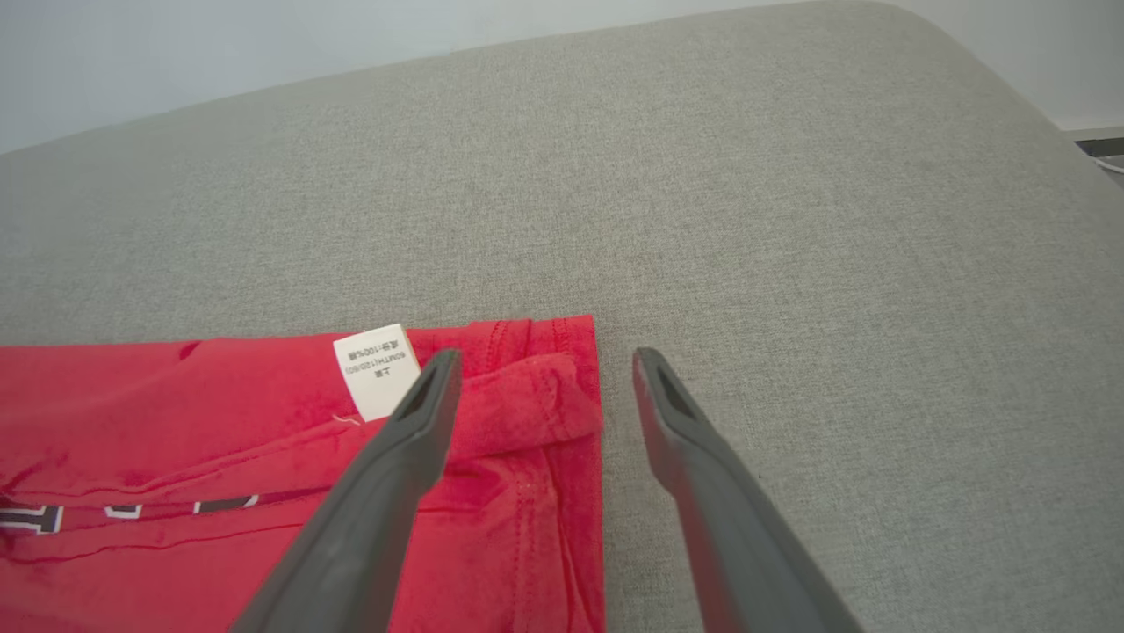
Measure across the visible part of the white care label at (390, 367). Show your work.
Real span ≈ 2.5 cm
Edge pixels: (347, 384), (415, 358)
Apparent span = sqrt((415 - 347)^2 + (384 - 358)^2) = 73 px
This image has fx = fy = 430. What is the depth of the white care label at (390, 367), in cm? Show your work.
Depth = focal length * real span / apparent span = 430 * 2.5 / 73 = 14.7 cm
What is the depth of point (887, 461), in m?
0.157
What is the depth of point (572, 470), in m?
0.147
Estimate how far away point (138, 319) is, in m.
0.219
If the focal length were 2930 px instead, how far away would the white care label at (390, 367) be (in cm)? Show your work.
Depth = focal length * real span / apparent span = 2930 * 2.5 / 73 = 100.3 cm
